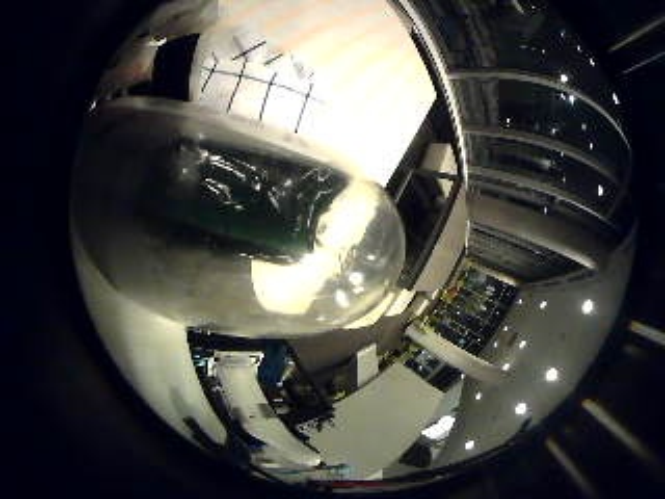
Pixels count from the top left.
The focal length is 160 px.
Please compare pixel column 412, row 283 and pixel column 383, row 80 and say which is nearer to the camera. pixel column 383, row 80
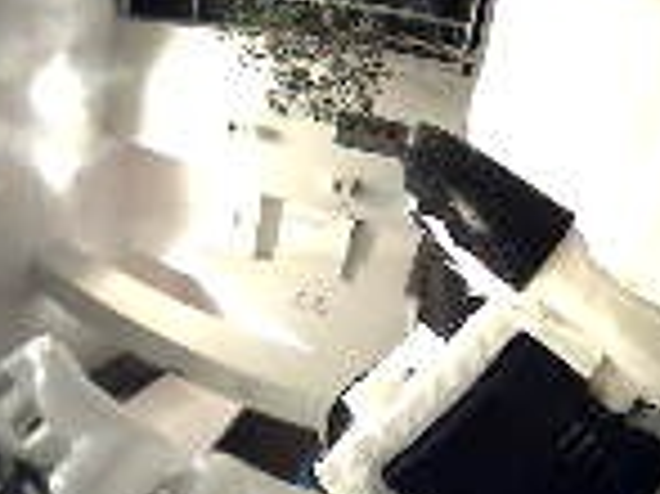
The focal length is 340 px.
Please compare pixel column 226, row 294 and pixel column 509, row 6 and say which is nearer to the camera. pixel column 509, row 6
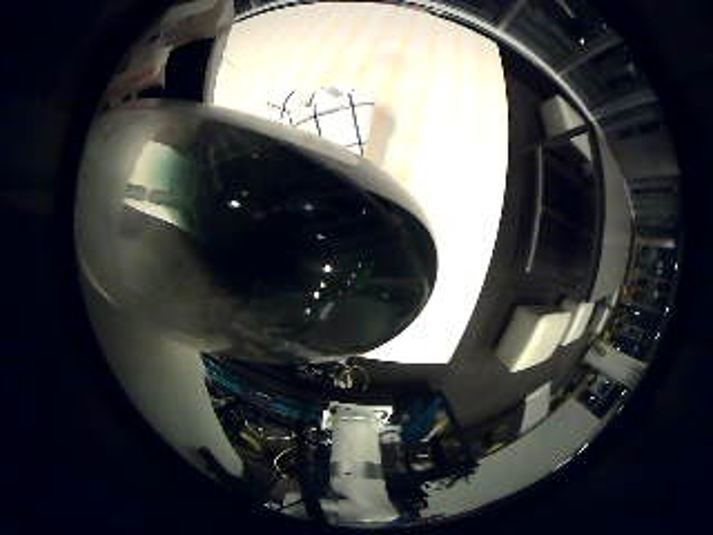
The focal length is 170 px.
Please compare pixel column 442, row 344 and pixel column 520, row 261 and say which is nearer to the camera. pixel column 442, row 344
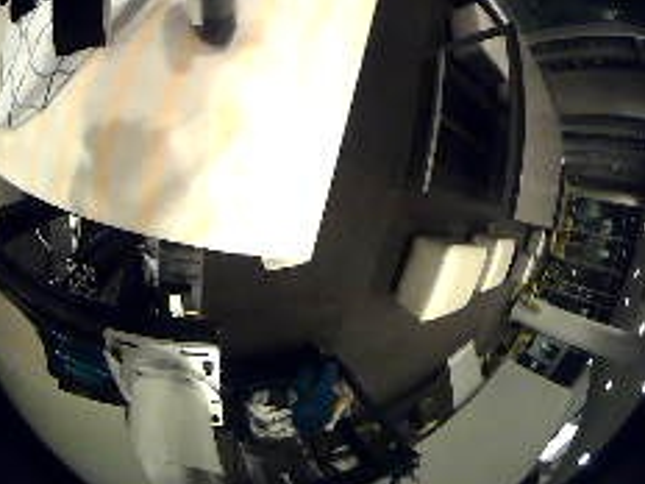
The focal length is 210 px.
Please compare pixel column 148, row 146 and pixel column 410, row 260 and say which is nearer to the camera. pixel column 148, row 146
